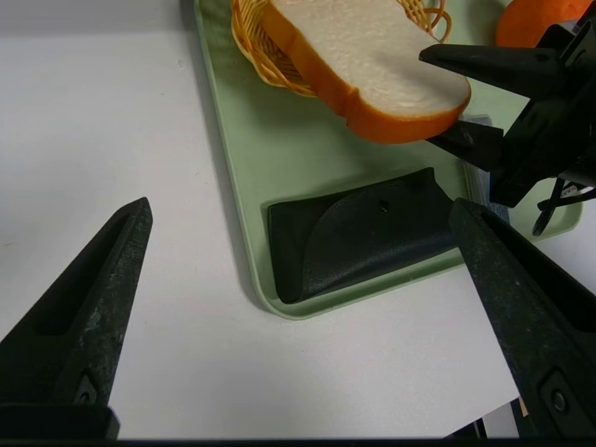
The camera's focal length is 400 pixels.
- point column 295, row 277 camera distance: 10.8 inches
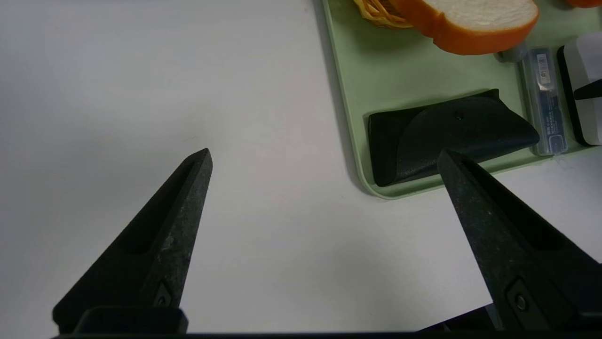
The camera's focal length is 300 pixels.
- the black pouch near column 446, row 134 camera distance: 11.2 inches
